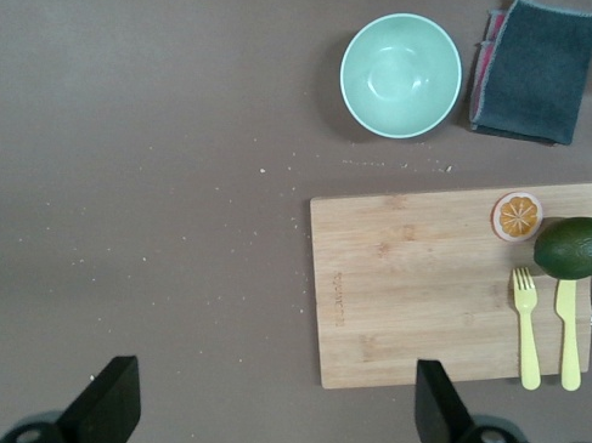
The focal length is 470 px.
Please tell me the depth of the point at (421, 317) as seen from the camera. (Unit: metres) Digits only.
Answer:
0.555
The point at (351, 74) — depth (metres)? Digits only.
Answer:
0.475
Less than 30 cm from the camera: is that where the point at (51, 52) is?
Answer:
no
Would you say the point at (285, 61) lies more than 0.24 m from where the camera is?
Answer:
yes
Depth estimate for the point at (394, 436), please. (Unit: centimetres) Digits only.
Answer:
60.6
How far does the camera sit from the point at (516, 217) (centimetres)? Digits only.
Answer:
51.7
